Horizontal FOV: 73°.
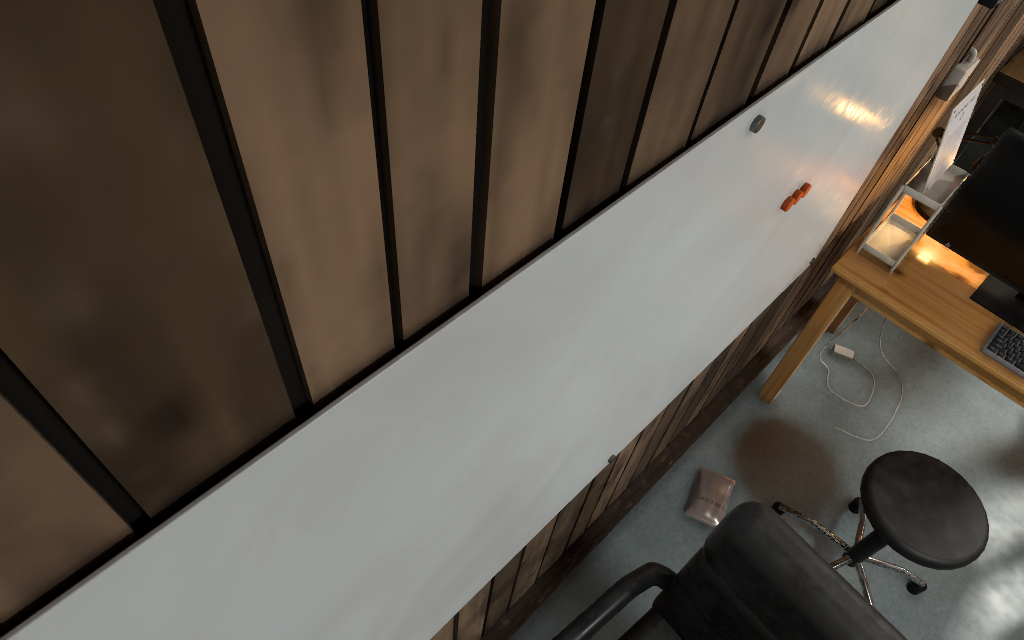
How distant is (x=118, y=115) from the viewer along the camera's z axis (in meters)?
0.292

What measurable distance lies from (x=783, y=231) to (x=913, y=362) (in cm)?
180.3

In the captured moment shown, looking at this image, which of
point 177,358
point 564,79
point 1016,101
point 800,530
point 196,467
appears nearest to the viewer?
point 177,358

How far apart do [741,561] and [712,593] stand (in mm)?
174

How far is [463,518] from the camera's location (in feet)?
3.301

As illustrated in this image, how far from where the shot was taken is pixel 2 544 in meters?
0.394

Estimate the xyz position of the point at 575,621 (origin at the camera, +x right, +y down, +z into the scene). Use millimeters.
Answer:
(133, 630, 1453)

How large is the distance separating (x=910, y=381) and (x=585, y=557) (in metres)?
1.569

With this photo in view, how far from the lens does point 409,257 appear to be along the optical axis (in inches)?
20.40

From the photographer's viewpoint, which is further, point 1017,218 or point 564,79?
point 1017,218

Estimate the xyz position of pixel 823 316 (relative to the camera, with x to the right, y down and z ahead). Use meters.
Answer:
(1.006, -0.011, 2.246)

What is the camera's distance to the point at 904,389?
2.759 m

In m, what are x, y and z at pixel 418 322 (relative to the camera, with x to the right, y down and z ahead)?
(-0.079, 0.002, 0.589)

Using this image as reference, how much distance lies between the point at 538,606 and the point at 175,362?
1897 millimetres

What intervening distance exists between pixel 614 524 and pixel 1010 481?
152.5cm

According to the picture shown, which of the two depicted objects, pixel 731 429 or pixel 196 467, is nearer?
pixel 196 467

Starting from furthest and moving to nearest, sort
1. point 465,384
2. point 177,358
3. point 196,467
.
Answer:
point 465,384 → point 196,467 → point 177,358

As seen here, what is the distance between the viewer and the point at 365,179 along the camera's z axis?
0.429m

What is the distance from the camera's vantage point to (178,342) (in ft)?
1.307

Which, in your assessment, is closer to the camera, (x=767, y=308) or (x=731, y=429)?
(x=767, y=308)

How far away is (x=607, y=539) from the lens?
229.5 cm

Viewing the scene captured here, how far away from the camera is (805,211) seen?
1.487 m

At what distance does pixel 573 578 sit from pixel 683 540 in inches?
15.71
